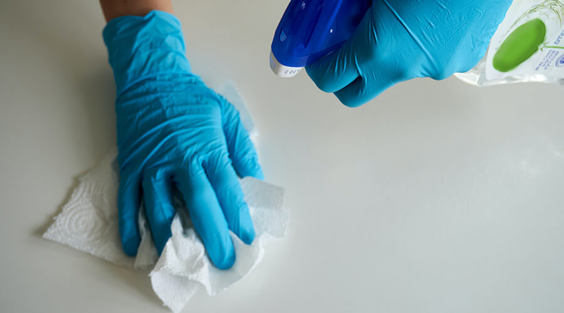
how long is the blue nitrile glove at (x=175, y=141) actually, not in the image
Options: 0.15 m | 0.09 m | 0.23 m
0.23 m
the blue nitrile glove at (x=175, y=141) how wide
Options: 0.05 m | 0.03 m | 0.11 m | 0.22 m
0.11 m
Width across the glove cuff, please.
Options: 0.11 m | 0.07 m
0.07 m
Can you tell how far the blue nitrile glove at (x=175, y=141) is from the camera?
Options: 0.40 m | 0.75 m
0.40 m
